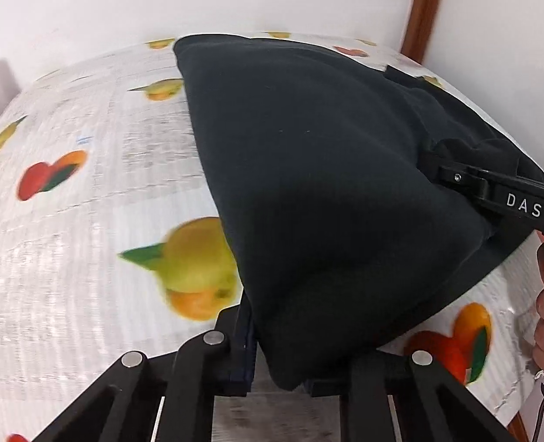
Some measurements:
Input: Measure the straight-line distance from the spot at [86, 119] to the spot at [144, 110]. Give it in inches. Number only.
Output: 2.9
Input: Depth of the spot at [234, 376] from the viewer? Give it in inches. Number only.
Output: 2.6
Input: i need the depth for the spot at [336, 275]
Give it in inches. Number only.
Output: 3.3
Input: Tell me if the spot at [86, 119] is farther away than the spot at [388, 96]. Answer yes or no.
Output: Yes
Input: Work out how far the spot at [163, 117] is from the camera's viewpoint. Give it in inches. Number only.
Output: 9.1
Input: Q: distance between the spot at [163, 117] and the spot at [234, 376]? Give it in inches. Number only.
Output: 9.5
